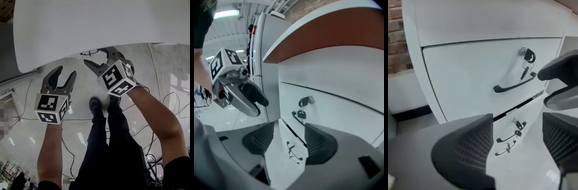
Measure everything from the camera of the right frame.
point <493, 94> further than 40 cm from cam
Yes or no? no
the white flat-fronted desk drawer at <466, 72> further than 35 cm from cam
Yes or no? no
point <467, 61> further than 30 cm from cam
Yes or no? no
point <555, 51> further than 10 cm from cam
Yes or no? yes
point <575, 40> further than 30 cm from cam
Yes or no? yes
